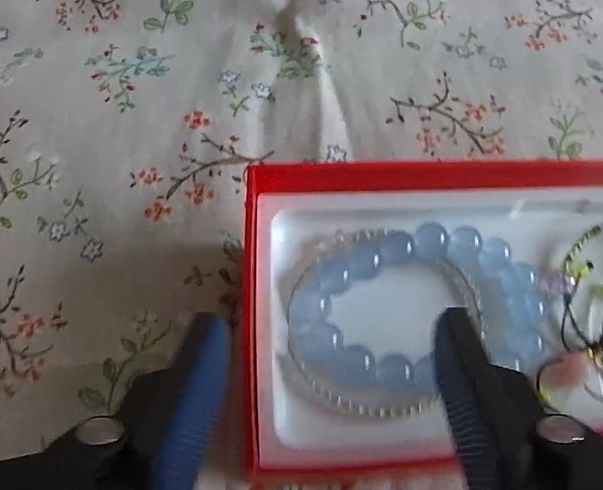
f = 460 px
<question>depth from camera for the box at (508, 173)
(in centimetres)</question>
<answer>About 17.2 centimetres</answer>
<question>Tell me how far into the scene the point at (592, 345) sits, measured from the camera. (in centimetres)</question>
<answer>About 15.8 centimetres</answer>
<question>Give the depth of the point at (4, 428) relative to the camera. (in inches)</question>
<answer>About 6.9 inches</answer>
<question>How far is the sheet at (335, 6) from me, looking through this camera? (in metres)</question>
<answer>About 0.261 metres</answer>
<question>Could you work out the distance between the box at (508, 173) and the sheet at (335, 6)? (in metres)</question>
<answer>About 0.143 metres</answer>
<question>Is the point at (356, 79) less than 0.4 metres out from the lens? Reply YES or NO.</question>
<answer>YES</answer>
